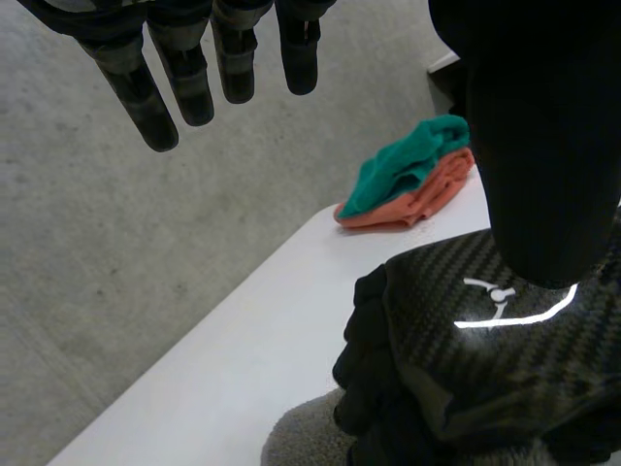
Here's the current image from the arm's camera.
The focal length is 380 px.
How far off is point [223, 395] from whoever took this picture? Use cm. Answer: Around 45.4 centimetres
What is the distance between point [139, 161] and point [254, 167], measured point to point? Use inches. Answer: Around 10.4 inches
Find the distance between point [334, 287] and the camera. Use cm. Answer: Around 56.0 centimetres
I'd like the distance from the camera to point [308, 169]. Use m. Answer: Around 0.999 metres
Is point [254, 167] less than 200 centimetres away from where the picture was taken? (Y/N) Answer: Y
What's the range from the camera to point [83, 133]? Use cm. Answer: Around 62.2 centimetres
